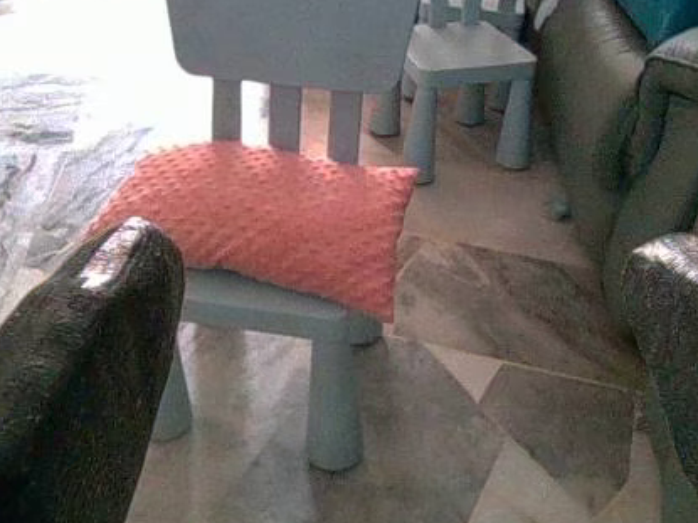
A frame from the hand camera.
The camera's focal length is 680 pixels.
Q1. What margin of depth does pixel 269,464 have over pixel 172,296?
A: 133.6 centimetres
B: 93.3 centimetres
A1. B: 93.3 centimetres

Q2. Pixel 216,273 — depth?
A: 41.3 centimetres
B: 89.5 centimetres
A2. B: 89.5 centimetres

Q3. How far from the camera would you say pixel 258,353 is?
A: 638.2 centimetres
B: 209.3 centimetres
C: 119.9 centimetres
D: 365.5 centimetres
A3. C: 119.9 centimetres

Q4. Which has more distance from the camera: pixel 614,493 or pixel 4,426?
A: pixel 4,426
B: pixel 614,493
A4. B: pixel 614,493

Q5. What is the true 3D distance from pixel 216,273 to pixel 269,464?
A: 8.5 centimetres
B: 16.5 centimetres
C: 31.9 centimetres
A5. C: 31.9 centimetres

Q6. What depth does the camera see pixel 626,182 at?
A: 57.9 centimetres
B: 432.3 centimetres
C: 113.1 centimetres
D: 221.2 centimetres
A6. C: 113.1 centimetres

